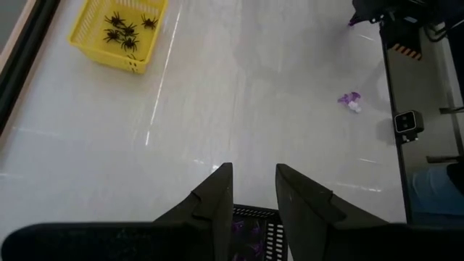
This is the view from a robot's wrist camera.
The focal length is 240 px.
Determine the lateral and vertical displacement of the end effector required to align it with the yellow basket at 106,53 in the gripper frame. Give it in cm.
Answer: left by 19.9 cm, then up by 4.9 cm
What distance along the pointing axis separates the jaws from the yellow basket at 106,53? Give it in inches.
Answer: about 10.5 in
